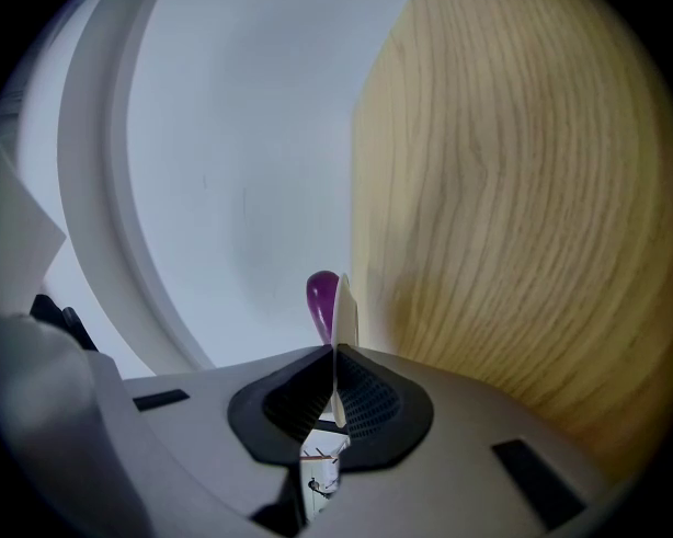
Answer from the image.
Taking depth into account, the surface at (446,164) and the surface at (271,295) are 461 mm apart.
The estimated depth of the surface at (436,354) from the camera is 84 mm.
As the crow flies, the surface at (422,351) to the surface at (278,261) is 364 mm.
From where the picture was taken, the surface at (278,261) is about 395 mm away.
In the depth comparison of the surface at (271,295) and the surface at (422,351), the closer one is the surface at (422,351).
The surface at (436,354) lies at a distance from the surface at (187,325) of about 751 mm.
Between the surface at (236,157) and the surface at (187,325), the greater distance from the camera belongs to the surface at (187,325).
The camera sees the surface at (446,164) at a depth of 63 mm.
